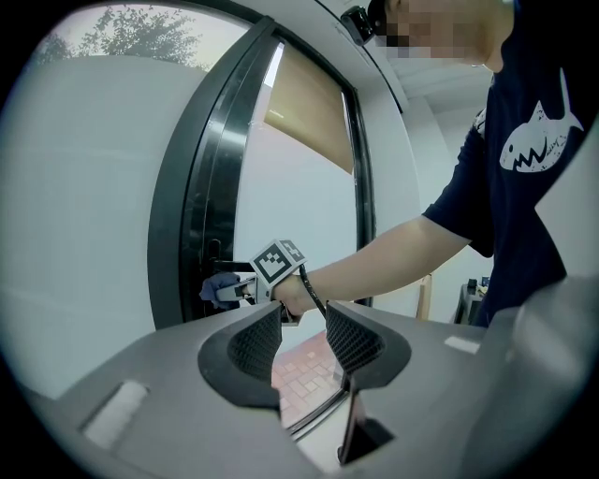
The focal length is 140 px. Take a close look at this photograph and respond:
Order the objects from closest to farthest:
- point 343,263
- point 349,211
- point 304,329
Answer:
point 343,263 < point 304,329 < point 349,211

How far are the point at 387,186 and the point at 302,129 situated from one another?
0.609 metres

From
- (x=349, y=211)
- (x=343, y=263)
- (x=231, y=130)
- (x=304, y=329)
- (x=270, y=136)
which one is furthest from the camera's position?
(x=349, y=211)

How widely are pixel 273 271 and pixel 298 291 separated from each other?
5.5 centimetres

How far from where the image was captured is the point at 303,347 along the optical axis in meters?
0.507

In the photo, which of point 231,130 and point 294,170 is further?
point 294,170

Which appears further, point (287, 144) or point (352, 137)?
point (352, 137)

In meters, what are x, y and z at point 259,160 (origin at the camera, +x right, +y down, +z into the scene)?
(-0.130, -0.247, 0.405)

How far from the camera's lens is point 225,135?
30.5 centimetres

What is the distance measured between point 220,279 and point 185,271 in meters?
0.077

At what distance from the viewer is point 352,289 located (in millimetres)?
224

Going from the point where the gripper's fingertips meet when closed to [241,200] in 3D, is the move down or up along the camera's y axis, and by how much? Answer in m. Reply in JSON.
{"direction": "up", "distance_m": 0.159}

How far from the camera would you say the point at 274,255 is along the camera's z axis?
0.243m

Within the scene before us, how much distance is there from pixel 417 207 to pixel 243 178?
885 millimetres

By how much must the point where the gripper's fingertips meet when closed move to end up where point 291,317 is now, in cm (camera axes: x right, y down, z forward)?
(-2.6, 10.2, 14.5)

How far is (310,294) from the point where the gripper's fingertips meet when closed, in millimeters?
131

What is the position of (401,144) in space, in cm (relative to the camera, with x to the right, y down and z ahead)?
(64.9, -60.5, 69.3)

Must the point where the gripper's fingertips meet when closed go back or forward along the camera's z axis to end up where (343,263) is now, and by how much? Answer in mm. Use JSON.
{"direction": "forward", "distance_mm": 130}

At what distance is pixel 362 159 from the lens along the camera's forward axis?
83.8 centimetres

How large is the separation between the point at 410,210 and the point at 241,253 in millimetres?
886

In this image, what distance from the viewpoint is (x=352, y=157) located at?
769mm

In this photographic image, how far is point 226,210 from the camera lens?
0.330m

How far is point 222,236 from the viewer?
0.324m

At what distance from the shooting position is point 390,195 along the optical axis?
2.503 ft

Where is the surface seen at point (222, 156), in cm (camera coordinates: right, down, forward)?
(-20.4, -21.3, 30.9)

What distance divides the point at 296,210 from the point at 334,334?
44.4 centimetres
